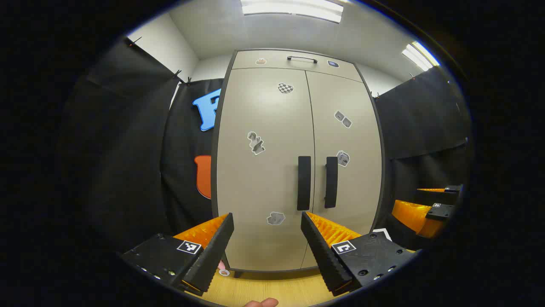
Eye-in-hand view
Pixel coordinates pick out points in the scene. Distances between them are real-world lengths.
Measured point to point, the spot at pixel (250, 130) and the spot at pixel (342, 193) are 0.172 m apart.
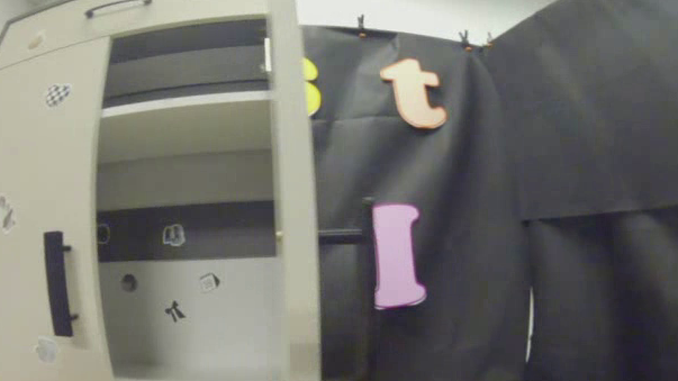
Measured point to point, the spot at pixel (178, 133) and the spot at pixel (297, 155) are 0.458 m apart.
